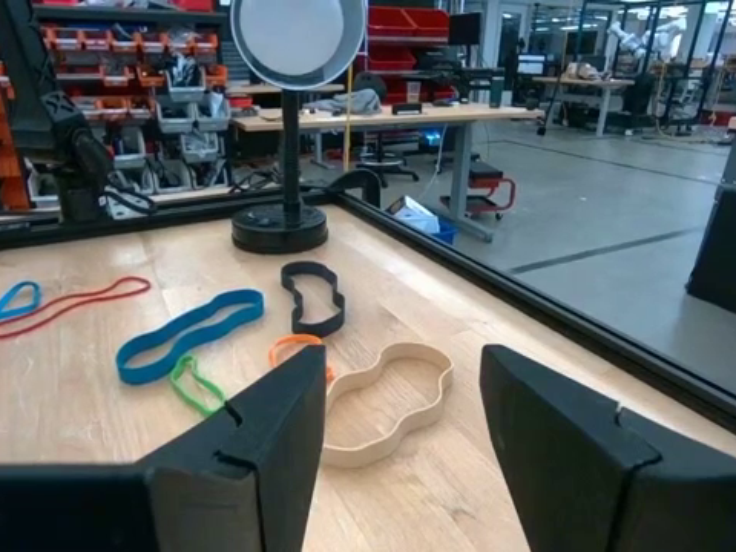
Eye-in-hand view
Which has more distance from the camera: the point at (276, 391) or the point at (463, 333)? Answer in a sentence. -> Of the point at (463, 333) and the point at (276, 391), the more distant from the viewpoint is the point at (463, 333).
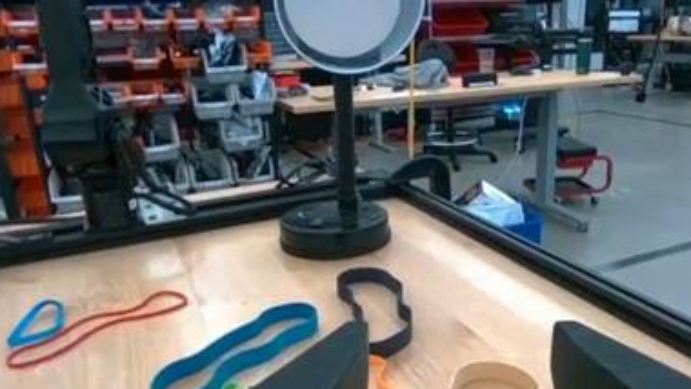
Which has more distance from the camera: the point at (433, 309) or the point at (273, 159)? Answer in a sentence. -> Of the point at (273, 159) and the point at (433, 309), the more distant from the viewpoint is the point at (273, 159).
